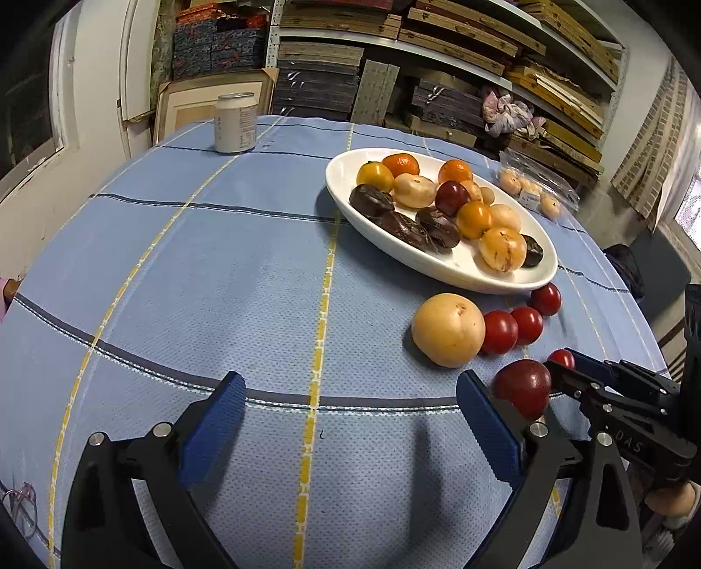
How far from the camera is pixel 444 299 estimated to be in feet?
0.499

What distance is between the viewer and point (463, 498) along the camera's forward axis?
0.107 m

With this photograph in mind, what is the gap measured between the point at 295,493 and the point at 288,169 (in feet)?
1.077

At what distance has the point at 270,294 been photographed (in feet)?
0.573

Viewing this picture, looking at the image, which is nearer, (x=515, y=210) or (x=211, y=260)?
(x=211, y=260)

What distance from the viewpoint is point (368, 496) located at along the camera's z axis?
0.105 meters

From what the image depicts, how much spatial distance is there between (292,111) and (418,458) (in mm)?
1421

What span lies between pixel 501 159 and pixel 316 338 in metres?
0.478

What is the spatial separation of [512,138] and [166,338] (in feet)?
4.760

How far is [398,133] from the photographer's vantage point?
0.512m

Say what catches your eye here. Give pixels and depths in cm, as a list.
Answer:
- white can [235,123]: 28.7 cm
- dark red plum [524,388]: 12.2 cm
- white oval plate [438,267]: 16.8 cm
- tan round fruit [448,329]: 13.9 cm

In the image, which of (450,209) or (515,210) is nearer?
(450,209)

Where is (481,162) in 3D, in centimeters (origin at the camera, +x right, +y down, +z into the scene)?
(29.2, -30.7, 50.2)

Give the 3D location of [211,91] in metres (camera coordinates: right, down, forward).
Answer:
(-0.660, -0.974, 0.856)

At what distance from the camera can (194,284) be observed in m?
0.167

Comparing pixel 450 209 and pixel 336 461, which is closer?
pixel 336 461

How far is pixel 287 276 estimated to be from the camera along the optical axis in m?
0.187

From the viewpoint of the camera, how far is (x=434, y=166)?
1.091 feet
